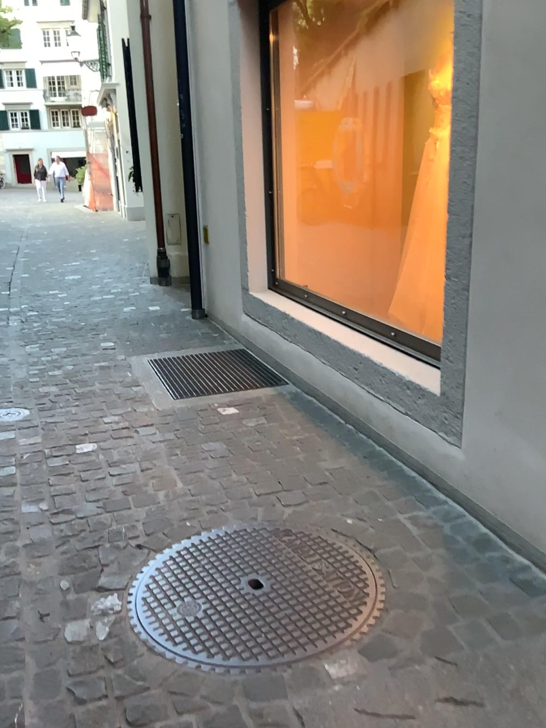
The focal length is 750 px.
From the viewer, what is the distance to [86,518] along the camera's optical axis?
103 inches

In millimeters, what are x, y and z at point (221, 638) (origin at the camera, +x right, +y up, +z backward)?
(-134, -708, -1927)

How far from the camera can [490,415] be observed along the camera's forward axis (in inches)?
92.1

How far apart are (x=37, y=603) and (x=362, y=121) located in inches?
153

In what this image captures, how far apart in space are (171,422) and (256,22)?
2467 millimetres

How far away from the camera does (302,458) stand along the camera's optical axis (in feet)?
10.0

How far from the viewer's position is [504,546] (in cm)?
230

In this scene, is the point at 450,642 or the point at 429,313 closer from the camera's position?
the point at 450,642

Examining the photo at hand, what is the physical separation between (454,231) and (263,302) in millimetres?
2210

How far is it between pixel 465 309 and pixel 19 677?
1.64 metres

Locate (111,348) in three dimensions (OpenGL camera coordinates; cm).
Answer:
(-106, 10, -488)

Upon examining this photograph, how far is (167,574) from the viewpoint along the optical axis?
223 cm

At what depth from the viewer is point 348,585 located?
7.03ft

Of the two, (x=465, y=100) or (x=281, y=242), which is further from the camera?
(x=281, y=242)

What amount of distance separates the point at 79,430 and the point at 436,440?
1683mm

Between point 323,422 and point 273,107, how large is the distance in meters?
2.08

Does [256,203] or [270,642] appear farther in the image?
[256,203]

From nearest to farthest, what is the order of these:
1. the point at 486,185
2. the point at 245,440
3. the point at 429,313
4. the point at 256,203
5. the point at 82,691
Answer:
the point at 82,691 → the point at 486,185 → the point at 245,440 → the point at 429,313 → the point at 256,203

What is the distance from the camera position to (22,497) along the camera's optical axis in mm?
2788

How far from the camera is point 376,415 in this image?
3.12 metres

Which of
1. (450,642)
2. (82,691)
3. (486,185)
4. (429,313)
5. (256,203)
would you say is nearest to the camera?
(82,691)

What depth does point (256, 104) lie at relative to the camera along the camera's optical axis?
453 cm

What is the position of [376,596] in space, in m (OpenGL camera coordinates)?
(0.29, -0.64, -2.08)
